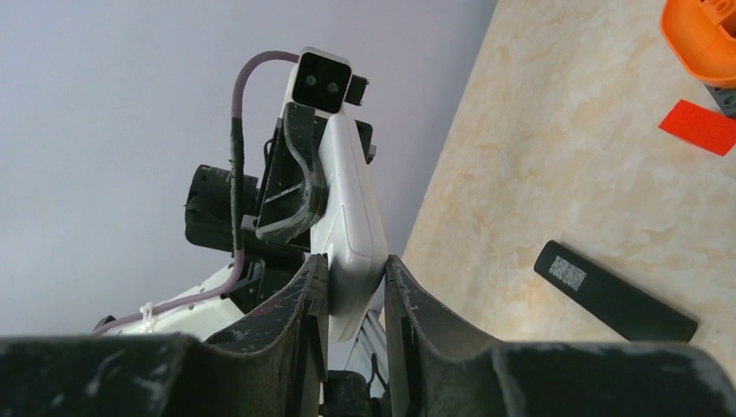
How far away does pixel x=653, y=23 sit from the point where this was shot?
379 mm
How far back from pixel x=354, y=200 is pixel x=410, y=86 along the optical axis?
608 mm
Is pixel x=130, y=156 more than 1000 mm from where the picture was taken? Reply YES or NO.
NO
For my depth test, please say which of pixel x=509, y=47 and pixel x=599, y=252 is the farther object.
Pixel x=509, y=47
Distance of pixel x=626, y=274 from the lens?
324 mm
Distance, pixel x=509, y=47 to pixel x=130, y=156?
684 mm
